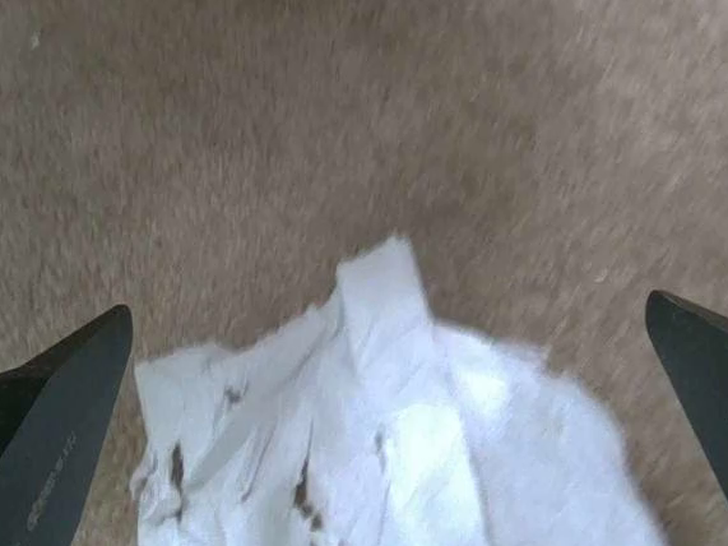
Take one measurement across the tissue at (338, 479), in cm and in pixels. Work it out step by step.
Actual size: about 14.2 cm
Opposite edges: (129, 484), (630, 473)
Apparent size = sqrt((630 - 129)^2 + (484 - 473)^2) = 501 px
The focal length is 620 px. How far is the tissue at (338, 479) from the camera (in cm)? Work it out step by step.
Depth = focal length * actual size / apparent size = 620 * 14.2 / 501 = 17.6 cm
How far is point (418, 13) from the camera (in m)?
0.255
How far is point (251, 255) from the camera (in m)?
0.212
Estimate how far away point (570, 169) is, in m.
0.224
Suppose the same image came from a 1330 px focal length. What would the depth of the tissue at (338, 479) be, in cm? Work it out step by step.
Depth = focal length * actual size / apparent size = 1330 * 14.2 / 501 = 37.7 cm
